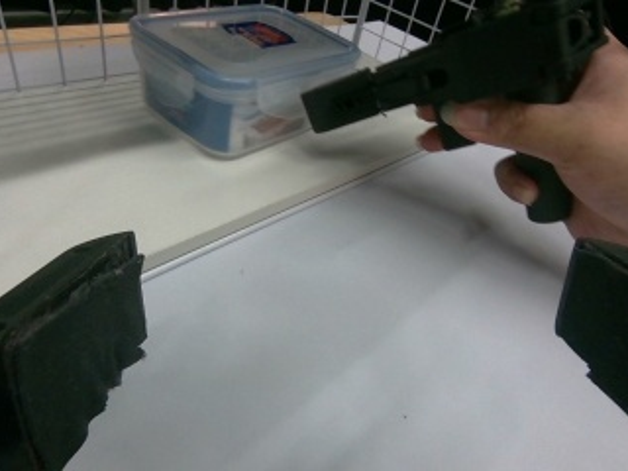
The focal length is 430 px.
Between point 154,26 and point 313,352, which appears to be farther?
point 154,26

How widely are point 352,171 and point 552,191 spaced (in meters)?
0.111

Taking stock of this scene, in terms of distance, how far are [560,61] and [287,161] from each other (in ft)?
0.478

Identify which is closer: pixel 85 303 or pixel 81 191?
pixel 85 303

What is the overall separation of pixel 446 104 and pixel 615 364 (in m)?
0.149

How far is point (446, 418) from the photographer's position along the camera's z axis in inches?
6.71

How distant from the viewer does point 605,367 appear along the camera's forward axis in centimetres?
8.0

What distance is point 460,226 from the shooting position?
0.271 m

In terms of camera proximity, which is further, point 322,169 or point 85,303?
point 322,169

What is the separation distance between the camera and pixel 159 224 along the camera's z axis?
196 mm

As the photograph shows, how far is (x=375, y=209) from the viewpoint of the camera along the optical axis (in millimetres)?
265

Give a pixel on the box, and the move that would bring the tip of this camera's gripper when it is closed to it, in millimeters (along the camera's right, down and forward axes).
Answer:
[236, 75], offset (-48, -88, 100)

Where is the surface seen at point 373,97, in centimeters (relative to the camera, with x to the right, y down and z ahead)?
(3.1, -7.1, 21.8)

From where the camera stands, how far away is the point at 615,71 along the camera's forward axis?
18.6 centimetres

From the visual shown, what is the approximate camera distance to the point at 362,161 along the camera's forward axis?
0.906ft

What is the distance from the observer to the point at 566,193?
21.8 cm

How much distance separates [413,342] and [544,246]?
137 millimetres

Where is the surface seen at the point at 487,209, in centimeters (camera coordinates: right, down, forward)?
(11.9, -1.8, 29.3)
